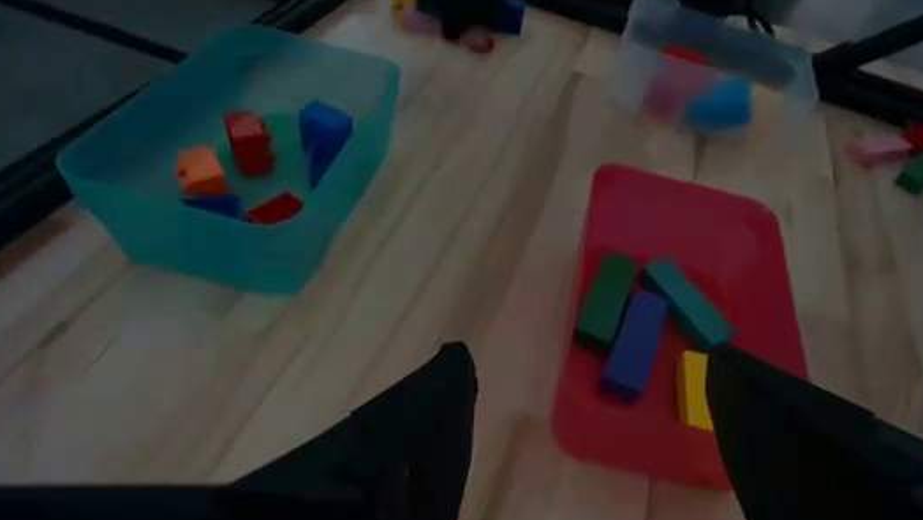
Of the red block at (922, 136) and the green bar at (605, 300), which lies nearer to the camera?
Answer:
the green bar
